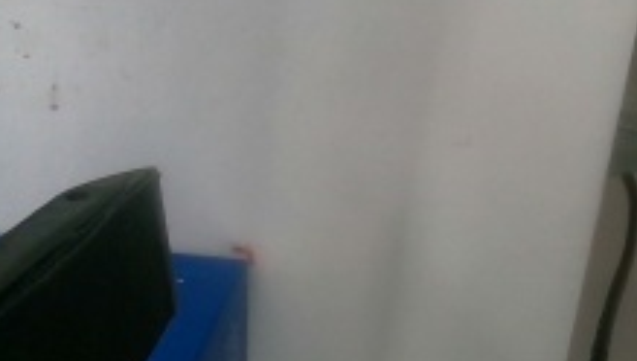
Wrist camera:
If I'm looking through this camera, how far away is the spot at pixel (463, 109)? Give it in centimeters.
It's about 24.2 cm away.
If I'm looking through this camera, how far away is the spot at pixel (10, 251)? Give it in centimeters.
7.5 cm or so.
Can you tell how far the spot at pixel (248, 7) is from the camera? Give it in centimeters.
That's 24.0 cm.
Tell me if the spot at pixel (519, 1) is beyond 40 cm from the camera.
No
